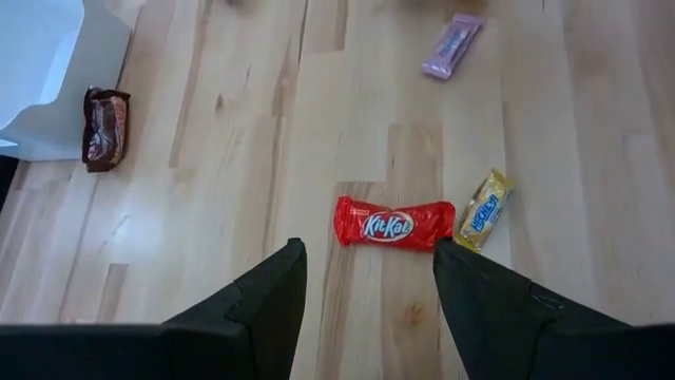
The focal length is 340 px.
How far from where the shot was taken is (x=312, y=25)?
33.2cm

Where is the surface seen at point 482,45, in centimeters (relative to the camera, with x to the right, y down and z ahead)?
(11.5, -11.9, 27.5)

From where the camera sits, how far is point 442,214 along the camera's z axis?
23.6cm

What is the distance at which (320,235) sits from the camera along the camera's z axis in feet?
0.890

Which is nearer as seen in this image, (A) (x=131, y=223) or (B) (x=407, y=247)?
(B) (x=407, y=247)

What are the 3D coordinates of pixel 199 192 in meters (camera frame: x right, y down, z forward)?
(-0.131, -0.001, 0.317)

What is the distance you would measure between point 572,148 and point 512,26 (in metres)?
0.111

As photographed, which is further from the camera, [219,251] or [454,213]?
[219,251]

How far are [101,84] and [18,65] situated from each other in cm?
13.3

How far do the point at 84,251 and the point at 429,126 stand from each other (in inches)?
13.82

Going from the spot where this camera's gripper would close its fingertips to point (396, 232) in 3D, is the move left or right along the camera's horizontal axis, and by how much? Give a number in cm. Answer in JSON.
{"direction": "right", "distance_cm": 2.9}

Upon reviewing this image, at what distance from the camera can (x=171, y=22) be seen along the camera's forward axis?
1.300 ft

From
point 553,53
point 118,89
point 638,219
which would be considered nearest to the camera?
point 638,219

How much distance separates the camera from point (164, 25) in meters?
0.398

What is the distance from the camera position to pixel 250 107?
327 millimetres

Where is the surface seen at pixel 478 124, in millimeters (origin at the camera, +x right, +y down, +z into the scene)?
(105, -53, 259)

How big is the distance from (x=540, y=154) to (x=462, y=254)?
18.8cm

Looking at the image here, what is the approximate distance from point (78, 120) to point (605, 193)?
0.465 meters

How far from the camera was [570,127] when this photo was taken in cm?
23.9

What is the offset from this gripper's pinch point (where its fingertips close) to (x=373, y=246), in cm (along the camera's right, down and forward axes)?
(1.5, 2.1, 14.7)

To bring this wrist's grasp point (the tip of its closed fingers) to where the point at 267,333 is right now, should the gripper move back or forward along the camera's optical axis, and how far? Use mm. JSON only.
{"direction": "back", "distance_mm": 42}

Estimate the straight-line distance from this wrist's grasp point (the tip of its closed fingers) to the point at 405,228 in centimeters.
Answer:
13.2

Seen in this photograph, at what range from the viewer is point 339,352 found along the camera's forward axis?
24.4 centimetres

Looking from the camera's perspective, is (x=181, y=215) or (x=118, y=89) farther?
(x=118, y=89)

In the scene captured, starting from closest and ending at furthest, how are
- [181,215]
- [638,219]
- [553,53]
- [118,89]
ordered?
[638,219]
[553,53]
[181,215]
[118,89]

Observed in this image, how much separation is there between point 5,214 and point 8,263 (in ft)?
0.201

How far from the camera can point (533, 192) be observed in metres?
0.234
